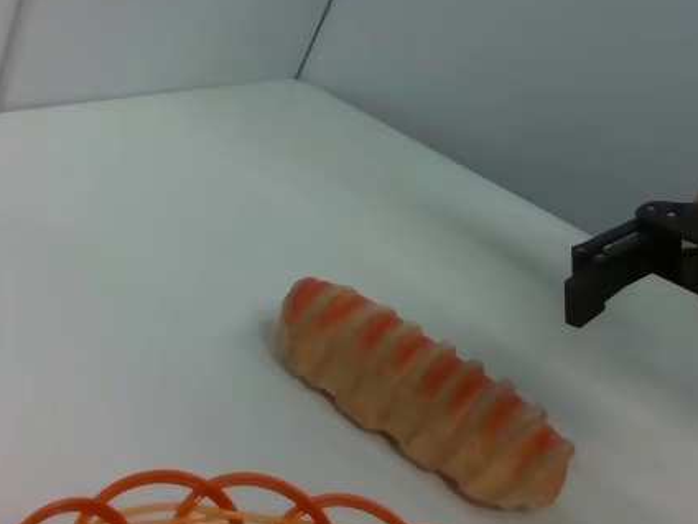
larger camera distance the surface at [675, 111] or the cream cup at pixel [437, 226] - not in view
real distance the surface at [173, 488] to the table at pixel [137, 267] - 16.0 cm
